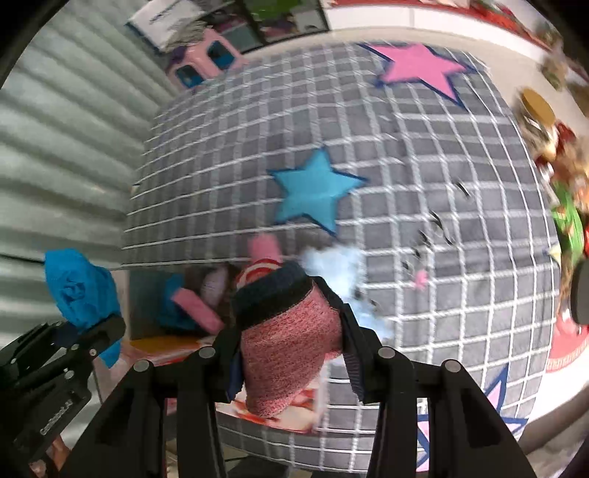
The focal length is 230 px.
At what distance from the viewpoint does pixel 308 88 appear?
33.6cm

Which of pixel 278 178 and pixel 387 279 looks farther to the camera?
pixel 278 178

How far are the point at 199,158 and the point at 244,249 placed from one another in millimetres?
219

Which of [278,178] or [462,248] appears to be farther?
[278,178]

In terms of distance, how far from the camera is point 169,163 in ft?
1.37

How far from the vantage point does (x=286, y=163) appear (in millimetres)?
328

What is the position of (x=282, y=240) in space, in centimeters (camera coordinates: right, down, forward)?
(-1.9, -1.4, 31.6)

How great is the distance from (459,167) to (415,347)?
25.4cm

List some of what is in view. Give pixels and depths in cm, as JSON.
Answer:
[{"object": "dark cuff", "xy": [273, 295], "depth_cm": 9.6}, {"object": "blue star", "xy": [316, 191], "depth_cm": 30.8}]

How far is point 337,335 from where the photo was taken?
96 millimetres

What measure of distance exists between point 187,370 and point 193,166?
0.42 m

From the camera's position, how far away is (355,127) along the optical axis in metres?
0.30

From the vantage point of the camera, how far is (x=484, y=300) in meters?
0.21

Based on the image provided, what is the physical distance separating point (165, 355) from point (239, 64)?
5.334 feet

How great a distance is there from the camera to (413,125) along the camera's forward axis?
0.27 meters

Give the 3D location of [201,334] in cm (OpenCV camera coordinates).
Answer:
(-13.8, 12.1, 29.3)

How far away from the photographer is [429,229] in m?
0.25
